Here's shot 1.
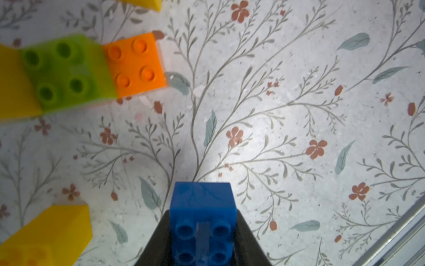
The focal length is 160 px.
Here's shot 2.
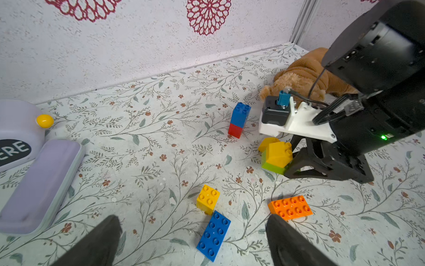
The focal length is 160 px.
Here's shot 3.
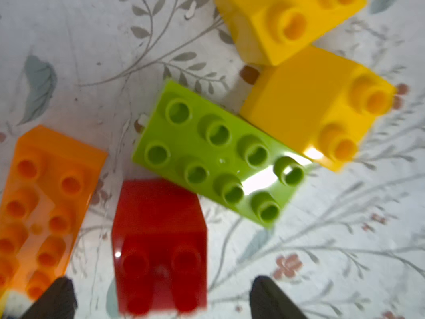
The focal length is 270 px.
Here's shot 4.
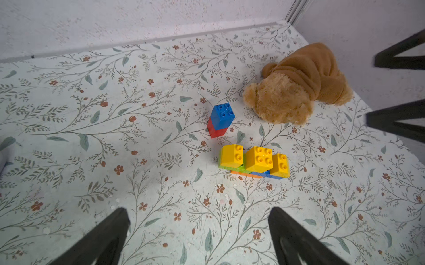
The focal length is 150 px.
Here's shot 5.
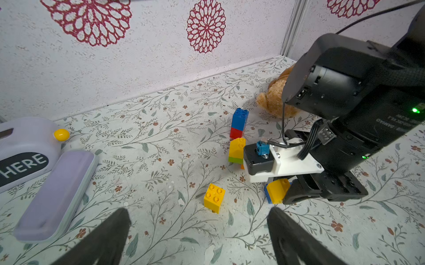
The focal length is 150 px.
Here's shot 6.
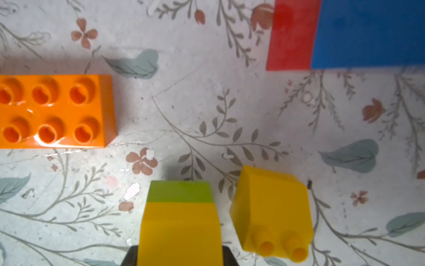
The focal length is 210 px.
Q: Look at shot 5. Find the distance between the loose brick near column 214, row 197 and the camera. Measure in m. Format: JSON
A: {"estimate_m": 0.271}
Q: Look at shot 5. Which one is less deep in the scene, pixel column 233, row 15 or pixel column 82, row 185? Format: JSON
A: {"estimate": "pixel column 82, row 185"}
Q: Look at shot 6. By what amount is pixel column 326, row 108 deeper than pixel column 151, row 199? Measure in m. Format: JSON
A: {"estimate_m": 0.034}
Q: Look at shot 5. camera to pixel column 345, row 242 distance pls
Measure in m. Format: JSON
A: {"estimate_m": 0.252}
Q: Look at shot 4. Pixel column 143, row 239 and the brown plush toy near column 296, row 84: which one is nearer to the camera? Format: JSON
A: {"estimate": "pixel column 143, row 239"}
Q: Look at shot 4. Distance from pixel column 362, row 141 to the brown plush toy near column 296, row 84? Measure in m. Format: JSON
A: {"estimate_m": 0.264}
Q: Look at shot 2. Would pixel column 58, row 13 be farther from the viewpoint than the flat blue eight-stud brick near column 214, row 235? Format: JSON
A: {"estimate": true}
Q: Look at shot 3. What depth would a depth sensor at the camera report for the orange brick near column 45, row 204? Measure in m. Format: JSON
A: {"estimate_m": 0.093}
